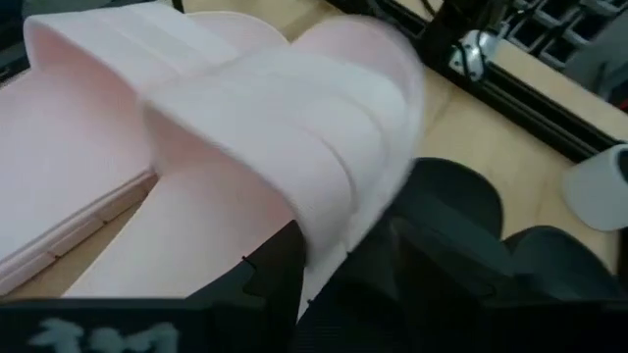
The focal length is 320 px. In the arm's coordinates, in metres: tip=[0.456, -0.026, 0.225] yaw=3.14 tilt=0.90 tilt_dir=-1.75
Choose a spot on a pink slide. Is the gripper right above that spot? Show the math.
Pink slide: pixel (83, 168)
Going straight down, the gripper lands at: (271, 314)
Offset right in the picture ≈ -0.135 m
Offset up in the picture ≈ 0.063 m
Picture right, in the arm's axes = (cos(yaw), sin(yaw)) = (cos(3.14), sin(3.14)) = (-1.000, 0.002)
Picture up, in the arm's axes = (-sin(yaw), cos(yaw)) = (-0.002, -1.000)
Move = offset right × picture right + offset up × picture up = -0.135 × (-1.000, 0.002) + 0.063 × (-0.002, -1.000) = (0.135, -0.063) m
Target = tip + move = (0.456, -0.026) + (0.135, -0.063) = (0.591, -0.089) m
Length of the move = √(0.135² + (-0.063)²) = 0.149 m
Lined up (within 0.02 m)? 0.149 ≥ 0.02, so no
